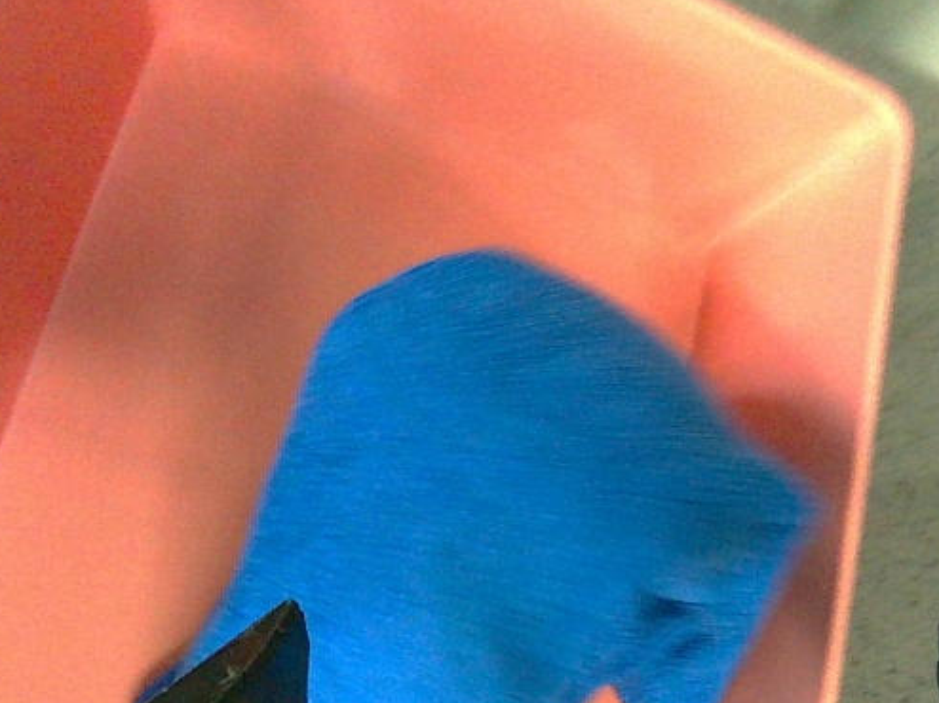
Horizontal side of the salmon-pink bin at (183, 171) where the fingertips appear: right
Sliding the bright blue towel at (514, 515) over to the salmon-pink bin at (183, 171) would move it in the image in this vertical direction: up.
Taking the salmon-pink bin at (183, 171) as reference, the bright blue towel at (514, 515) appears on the right side in the photo.
